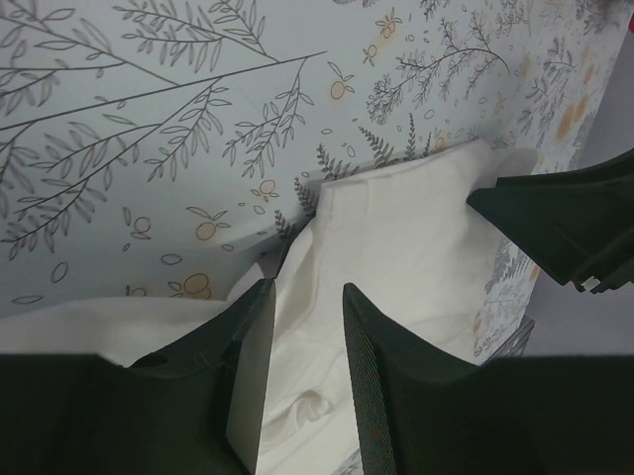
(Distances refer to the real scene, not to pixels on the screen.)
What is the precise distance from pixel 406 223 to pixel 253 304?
0.487ft

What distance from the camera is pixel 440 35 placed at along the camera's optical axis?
0.214 m

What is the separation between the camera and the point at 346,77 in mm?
180

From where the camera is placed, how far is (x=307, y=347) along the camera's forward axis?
0.656ft

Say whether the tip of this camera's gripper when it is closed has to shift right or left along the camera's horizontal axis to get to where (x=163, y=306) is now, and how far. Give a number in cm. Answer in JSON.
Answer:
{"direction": "left", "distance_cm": 5.5}

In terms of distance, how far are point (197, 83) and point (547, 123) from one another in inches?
14.57

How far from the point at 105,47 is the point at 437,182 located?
0.639 feet

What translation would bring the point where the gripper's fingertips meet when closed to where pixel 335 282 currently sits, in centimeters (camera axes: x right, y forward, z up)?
(1.5, 5.7, -0.4)

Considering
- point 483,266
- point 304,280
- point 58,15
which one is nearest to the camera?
point 58,15

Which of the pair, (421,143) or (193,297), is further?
(421,143)

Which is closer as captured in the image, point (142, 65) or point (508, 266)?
point (142, 65)

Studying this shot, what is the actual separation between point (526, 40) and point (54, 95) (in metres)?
0.311

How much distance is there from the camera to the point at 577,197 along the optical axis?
0.240 m

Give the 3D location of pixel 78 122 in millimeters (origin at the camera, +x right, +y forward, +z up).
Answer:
(-69, 115, 36)

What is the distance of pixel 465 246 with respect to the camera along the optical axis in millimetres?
296

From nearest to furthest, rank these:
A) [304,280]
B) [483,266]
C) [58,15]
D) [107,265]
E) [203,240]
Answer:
[58,15]
[107,265]
[203,240]
[304,280]
[483,266]

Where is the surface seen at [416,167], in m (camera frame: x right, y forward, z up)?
(0.063, 0.229, 0.043)

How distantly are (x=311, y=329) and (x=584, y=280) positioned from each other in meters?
0.181

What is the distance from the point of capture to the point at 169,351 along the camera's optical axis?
78 mm

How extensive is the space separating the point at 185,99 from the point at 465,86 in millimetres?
193

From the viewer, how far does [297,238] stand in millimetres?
184

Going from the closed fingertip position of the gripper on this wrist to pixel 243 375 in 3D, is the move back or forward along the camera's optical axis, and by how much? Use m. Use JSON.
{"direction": "back", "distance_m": 0.070}

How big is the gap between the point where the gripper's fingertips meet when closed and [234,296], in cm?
4.2

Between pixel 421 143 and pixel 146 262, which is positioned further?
pixel 421 143

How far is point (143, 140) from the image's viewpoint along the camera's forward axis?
13.0 centimetres

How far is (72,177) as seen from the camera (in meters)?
0.120

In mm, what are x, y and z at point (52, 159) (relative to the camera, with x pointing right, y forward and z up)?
(-76, 114, 24)
